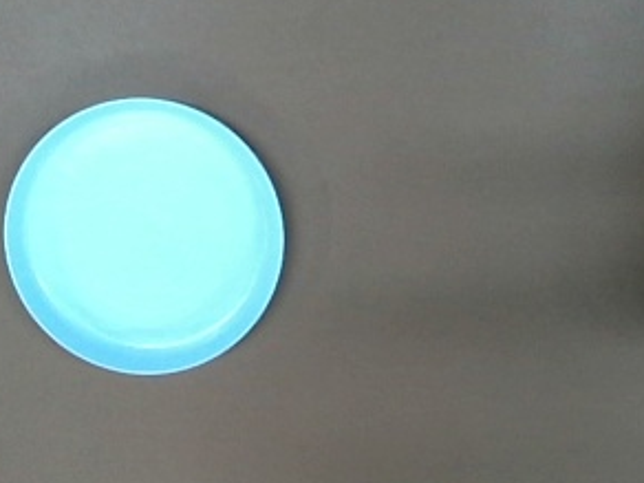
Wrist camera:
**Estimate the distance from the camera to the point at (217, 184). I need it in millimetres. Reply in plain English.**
The point at (217, 184) sits about 569 millimetres away.

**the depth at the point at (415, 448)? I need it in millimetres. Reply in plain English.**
Roughly 616 millimetres.

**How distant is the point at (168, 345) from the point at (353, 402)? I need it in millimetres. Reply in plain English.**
137 millimetres or so.

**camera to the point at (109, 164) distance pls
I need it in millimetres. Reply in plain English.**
Depth: 565 millimetres.

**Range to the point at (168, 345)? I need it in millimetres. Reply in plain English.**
It's roughly 588 millimetres from the lens.

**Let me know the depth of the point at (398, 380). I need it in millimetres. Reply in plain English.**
Somewhere near 606 millimetres.

